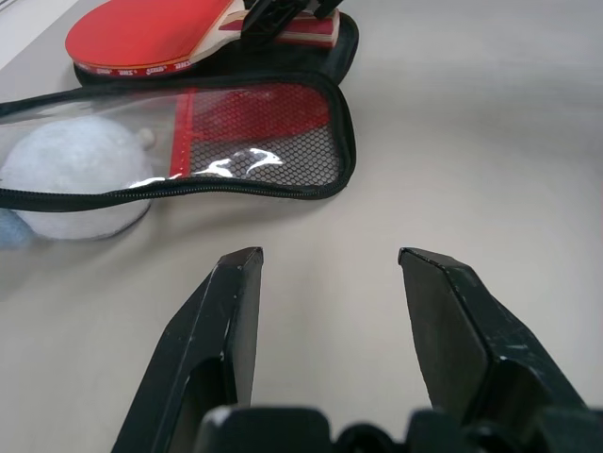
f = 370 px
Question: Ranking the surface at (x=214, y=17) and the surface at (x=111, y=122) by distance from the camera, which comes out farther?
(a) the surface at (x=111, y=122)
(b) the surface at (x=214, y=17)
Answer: (b) the surface at (x=214, y=17)

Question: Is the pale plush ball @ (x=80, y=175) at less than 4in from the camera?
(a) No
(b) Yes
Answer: (a) No

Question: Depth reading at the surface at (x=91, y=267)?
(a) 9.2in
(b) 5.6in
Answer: (a) 9.2in

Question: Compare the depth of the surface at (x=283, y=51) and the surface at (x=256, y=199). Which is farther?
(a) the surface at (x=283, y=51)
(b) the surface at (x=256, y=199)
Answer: (a) the surface at (x=283, y=51)

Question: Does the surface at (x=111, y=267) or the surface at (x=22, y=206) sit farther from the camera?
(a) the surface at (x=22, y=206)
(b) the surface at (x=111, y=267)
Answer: (b) the surface at (x=111, y=267)

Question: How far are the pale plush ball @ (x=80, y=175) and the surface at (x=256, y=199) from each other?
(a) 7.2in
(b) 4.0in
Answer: (b) 4.0in

